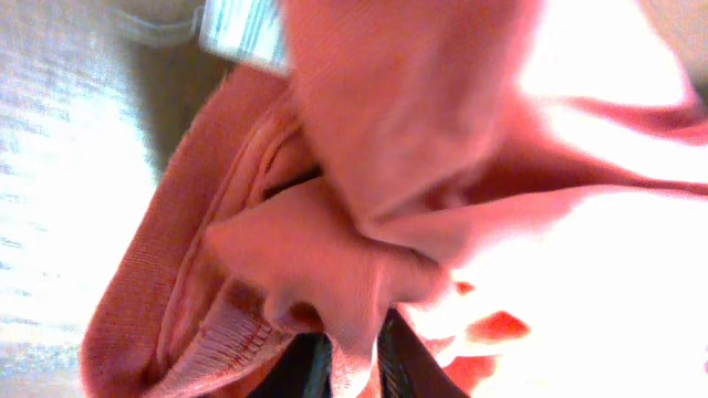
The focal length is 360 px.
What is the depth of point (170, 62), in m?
0.088
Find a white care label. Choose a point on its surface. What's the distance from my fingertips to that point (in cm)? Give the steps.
Where the fingertips would meet: pixel (353, 326), depth: about 9.5 cm
White care label: pixel (241, 28), depth: about 9.0 cm
Ahead = object depth - fingertip depth = 9.0 - 9.5 = -0.5 cm
Right of the fingertips: about -2.8 cm
Down from the fingertips: about -7.7 cm
Distance = sqrt(ahead^2 + right^2 + down^2) = sqrt((-0.5)^2 + (-2.8)^2 + (-7.7)^2) = 8.2 cm
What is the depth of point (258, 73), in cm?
9.3
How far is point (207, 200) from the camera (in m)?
0.098
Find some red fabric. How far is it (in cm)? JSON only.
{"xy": [498, 122], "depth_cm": 10.8}
